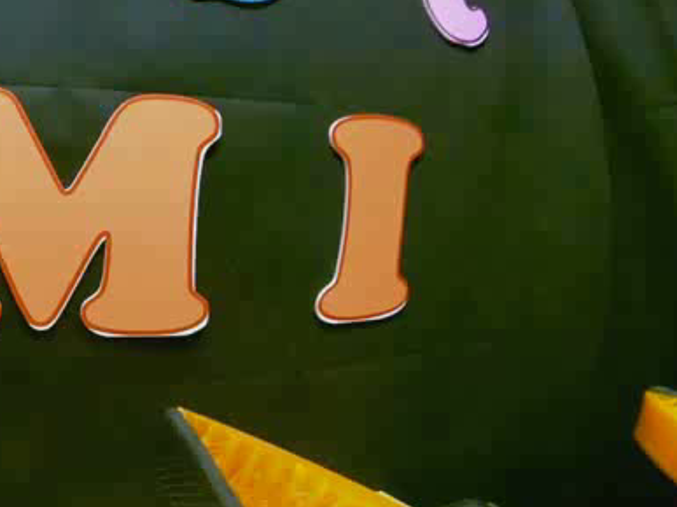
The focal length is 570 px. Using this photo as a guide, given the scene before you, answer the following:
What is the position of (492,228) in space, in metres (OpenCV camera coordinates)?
(0.299, -0.042, 1.035)

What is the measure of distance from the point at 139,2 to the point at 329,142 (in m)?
0.35

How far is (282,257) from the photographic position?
798mm

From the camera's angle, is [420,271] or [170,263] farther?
[420,271]

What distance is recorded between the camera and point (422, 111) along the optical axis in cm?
91.1

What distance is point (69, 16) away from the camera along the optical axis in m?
0.59

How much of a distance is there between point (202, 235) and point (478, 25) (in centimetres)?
70.1

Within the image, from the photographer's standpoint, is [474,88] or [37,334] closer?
[37,334]

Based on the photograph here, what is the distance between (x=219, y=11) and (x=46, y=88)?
277 millimetres

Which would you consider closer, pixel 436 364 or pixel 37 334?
pixel 37 334

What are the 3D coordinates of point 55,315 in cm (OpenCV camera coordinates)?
(-34.7, 9.5, 63.3)

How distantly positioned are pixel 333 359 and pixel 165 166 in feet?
1.40

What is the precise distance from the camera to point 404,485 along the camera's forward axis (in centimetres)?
104.0

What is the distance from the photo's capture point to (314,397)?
872 millimetres

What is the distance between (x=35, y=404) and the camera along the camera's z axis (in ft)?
2.12

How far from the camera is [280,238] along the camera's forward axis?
79.2 centimetres

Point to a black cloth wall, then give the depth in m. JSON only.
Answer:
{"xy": [48, 385], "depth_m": 0.651}

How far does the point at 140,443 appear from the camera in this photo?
739 mm
